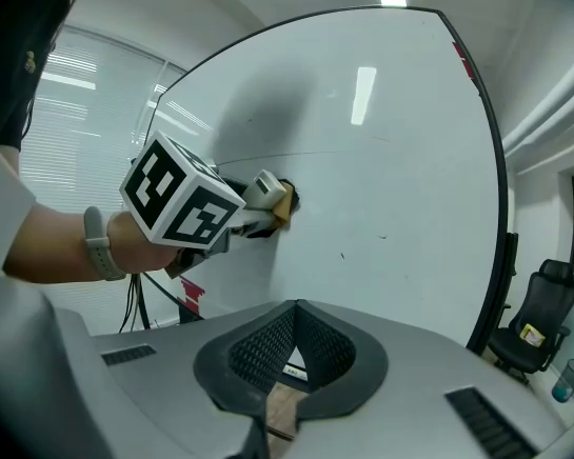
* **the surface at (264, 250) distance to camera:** 0.298 m
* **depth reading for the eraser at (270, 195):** 0.235 m
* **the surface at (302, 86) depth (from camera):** 0.248 m
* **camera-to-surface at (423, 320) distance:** 0.179 m
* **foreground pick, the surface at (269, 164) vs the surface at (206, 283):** the surface at (269, 164)
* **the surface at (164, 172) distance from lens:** 0.099 m
